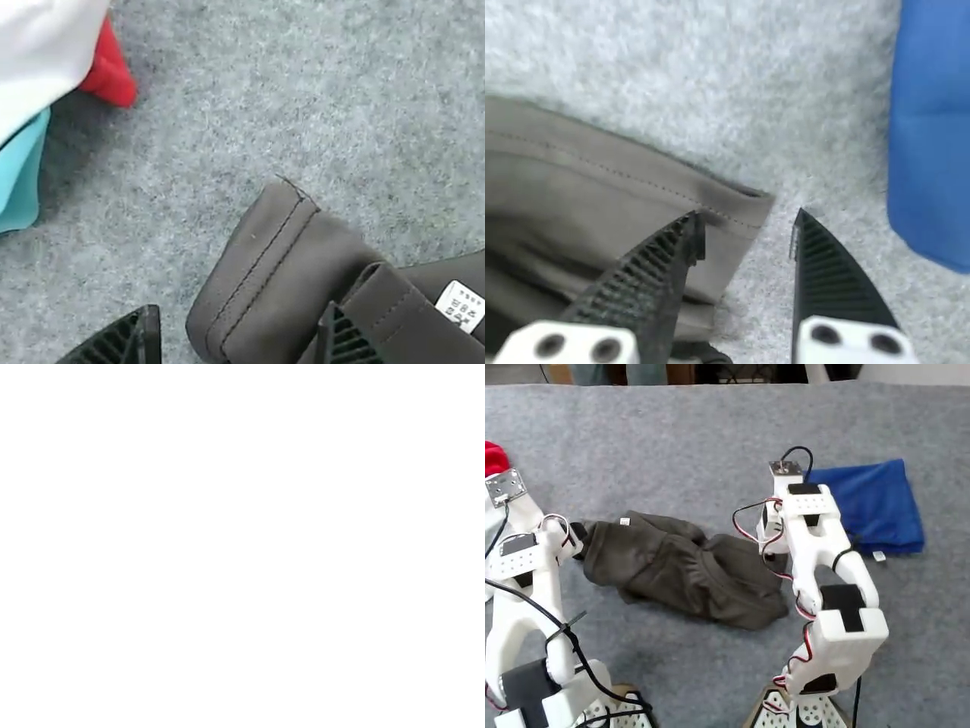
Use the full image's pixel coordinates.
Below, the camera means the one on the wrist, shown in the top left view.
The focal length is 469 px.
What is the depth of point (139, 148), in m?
0.17
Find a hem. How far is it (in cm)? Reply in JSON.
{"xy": [262, 257], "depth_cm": 15.6}
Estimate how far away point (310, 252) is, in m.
0.15
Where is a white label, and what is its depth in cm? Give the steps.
Position in the image: (461, 305)
Opposite edges: (443, 292), (481, 319)
Size in the image = sqrt((481 - 443)^2 + (319 - 292)^2) = 47 px
Real size ≈ 1.5 cm
Depth = focal length * real size / size in the image = 469 * 1.5 / 47 = 15.0 cm
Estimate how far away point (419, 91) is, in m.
0.17
